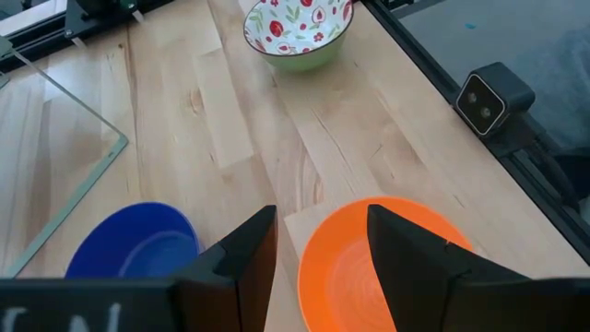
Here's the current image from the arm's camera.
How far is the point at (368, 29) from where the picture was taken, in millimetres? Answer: I'd estimate 367 mm.
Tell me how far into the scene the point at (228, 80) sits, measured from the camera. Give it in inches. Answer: Looks like 14.8 in.
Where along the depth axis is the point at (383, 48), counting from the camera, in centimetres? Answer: I'd estimate 34.7 cm.
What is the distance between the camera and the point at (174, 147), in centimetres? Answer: The point at (174, 147) sits about 34.2 cm away.
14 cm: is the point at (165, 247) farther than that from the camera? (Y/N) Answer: Y
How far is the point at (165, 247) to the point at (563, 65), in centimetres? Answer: 63.4 cm or so.
